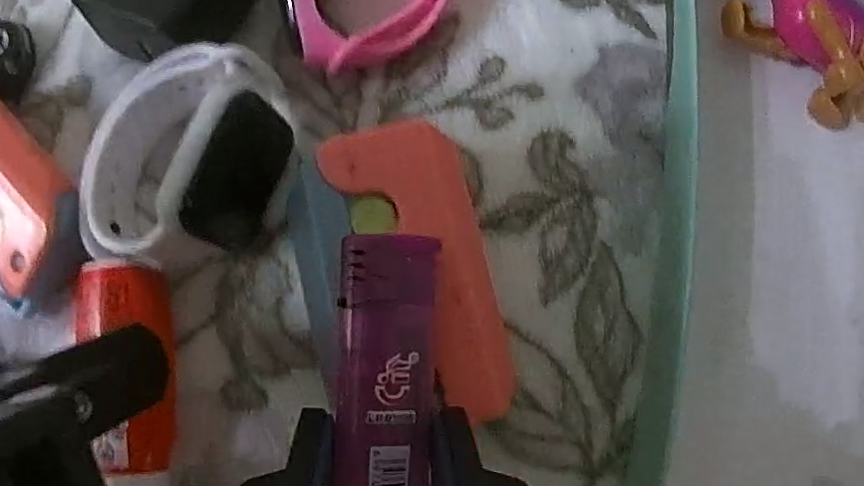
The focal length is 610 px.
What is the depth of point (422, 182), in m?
0.14
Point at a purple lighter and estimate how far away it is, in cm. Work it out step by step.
Pixel: (390, 272)
Endpoints: (336, 421), (429, 424)
Span in pixels = sqrt((429 - 336)^2 + (424 - 421)^2) = 93 px
True span: about 1.8 cm
Depth = focal length * true span / span in pixels = 610 * 1.8 / 93 = 11.8 cm
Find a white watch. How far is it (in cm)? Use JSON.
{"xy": [228, 173], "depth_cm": 13.7}
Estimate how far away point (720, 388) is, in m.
0.14
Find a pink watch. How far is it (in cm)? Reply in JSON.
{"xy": [334, 52], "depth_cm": 14.8}
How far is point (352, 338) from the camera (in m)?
0.12
